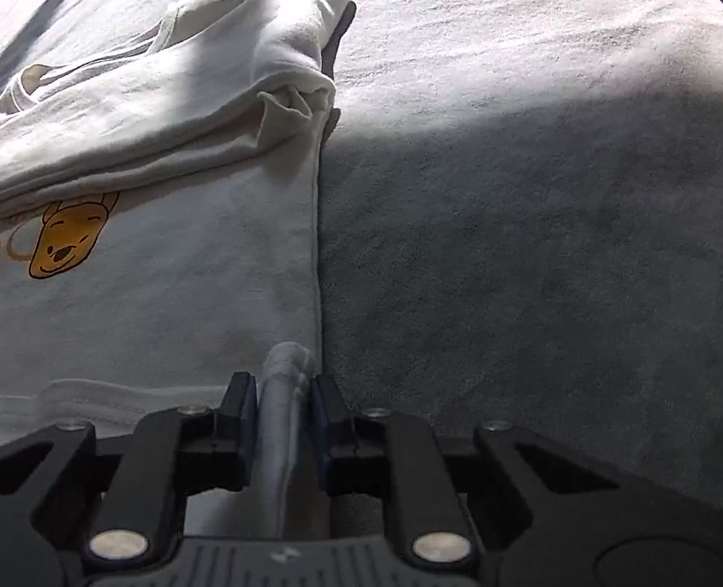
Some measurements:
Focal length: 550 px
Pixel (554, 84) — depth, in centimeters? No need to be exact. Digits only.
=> 22
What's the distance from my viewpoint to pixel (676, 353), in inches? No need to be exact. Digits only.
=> 6
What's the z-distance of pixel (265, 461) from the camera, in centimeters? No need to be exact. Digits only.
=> 12
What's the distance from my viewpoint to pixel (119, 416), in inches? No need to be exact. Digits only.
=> 7
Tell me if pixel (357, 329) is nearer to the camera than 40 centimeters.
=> yes
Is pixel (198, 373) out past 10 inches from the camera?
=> no
